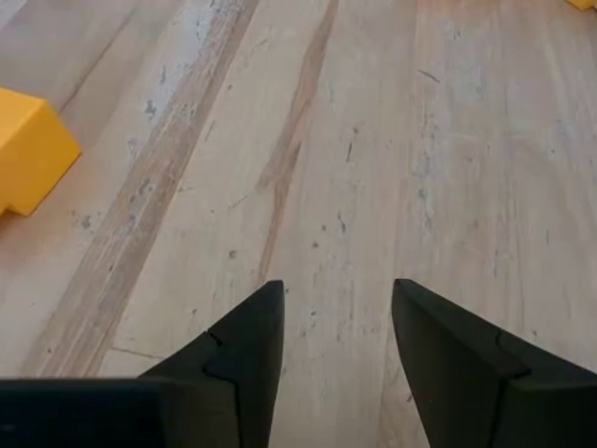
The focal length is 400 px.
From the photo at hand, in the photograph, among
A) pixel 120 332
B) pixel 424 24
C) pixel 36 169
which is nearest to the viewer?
pixel 120 332

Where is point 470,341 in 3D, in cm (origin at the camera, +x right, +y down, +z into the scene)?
(3.0, 2.0, 6.9)

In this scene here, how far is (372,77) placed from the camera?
0.678ft

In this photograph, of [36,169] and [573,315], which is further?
[36,169]

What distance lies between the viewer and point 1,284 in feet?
0.495

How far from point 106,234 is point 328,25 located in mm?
165

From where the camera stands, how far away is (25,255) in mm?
157

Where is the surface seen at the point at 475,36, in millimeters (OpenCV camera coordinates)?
(98, -103, 223)

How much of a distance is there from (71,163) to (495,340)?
17.9cm

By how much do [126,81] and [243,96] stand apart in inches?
2.46

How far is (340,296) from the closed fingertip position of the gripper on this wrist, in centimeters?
3.8

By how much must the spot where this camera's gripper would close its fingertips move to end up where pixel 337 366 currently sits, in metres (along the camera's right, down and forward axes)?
(0.003, 0.028, 0.025)

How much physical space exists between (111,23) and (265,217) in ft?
0.539

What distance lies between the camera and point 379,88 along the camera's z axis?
0.202 m

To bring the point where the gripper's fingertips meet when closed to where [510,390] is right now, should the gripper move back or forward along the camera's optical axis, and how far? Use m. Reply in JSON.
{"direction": "back", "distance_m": 0.053}

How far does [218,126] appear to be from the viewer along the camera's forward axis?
0.191m

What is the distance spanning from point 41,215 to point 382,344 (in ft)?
0.476

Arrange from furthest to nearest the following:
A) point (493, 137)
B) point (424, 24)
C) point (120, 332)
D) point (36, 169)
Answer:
point (424, 24)
point (493, 137)
point (36, 169)
point (120, 332)

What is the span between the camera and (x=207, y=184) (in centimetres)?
17.3

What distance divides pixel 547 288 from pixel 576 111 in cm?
9.9

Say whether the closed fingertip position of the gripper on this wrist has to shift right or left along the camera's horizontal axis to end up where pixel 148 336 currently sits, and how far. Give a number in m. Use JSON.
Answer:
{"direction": "left", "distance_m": 0.063}

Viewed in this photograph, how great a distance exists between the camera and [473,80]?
0.671 ft

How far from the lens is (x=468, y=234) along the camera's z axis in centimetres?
15.9

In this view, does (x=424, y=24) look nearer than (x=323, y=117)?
No

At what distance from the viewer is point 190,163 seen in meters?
0.179

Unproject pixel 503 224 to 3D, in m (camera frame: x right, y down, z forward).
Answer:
(0.082, 0.000, 0.161)
